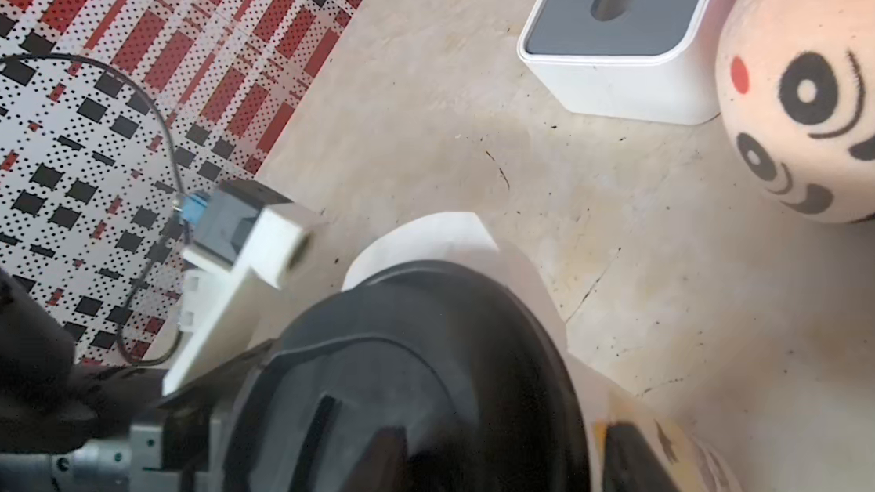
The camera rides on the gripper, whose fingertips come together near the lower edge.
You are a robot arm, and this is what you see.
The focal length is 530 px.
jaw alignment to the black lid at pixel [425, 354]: 0.6 inches to the left and 0.5 inches up
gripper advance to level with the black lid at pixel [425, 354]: 0.5 inches
